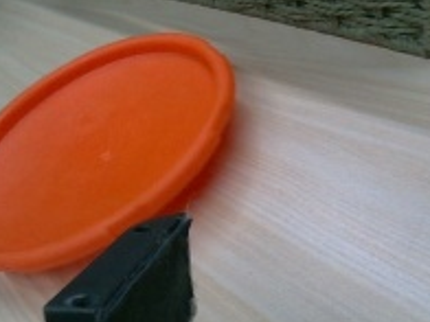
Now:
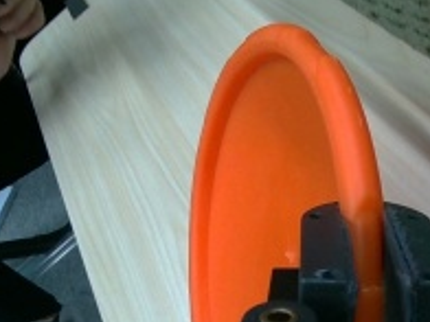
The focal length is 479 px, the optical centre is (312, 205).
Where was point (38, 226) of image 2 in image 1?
out of view
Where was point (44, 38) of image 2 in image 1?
out of view
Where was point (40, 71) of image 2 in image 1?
out of view
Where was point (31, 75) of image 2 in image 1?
out of view
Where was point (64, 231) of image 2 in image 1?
out of view
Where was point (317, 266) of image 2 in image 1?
on the gripper
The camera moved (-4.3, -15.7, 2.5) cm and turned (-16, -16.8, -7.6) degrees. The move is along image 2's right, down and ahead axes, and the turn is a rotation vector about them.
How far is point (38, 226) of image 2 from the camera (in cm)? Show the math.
Same point in image 1: out of view, so can't triangulate
Depth ≈ 148.6 cm
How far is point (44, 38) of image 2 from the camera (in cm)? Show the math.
Same point in image 1: out of view, so can't triangulate
Depth ≈ 50.6 cm
